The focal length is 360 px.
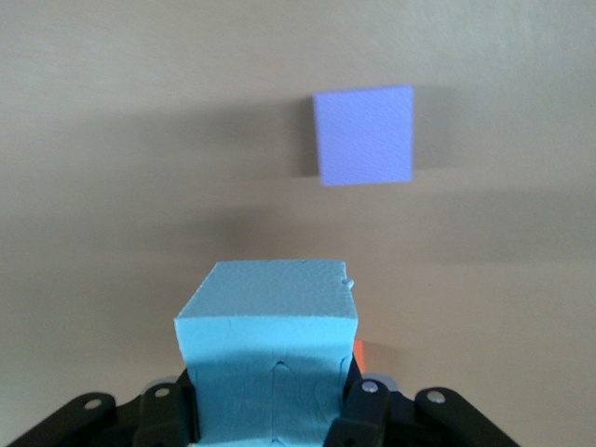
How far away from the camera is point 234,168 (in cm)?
30.1

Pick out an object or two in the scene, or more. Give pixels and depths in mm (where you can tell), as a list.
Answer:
- blue block [270, 358]: 113 mm
- purple block [364, 136]: 220 mm
- orange block [358, 355]

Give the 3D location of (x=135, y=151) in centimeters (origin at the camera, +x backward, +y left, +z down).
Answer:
(-30.6, 14.0, -6.3)

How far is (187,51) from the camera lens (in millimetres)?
269

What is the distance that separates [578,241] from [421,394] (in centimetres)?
26.2

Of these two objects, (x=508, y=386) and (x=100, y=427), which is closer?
(x=100, y=427)

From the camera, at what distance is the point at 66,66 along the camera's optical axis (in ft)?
0.93

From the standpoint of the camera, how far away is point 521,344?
333 mm

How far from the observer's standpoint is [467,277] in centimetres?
31.4

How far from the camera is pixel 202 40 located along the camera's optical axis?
0.870ft

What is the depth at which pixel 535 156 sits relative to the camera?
10.56 inches

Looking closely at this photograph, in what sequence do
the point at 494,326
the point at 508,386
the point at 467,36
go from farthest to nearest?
the point at 508,386
the point at 494,326
the point at 467,36

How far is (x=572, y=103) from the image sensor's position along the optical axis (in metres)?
0.25

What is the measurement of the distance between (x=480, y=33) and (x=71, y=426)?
0.980 ft

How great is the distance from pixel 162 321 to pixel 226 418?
0.29 m

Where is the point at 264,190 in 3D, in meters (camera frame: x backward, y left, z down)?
(-0.305, 0.030, -0.029)

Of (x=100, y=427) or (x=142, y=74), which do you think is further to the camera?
(x=142, y=74)

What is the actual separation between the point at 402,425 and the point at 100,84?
0.32 meters
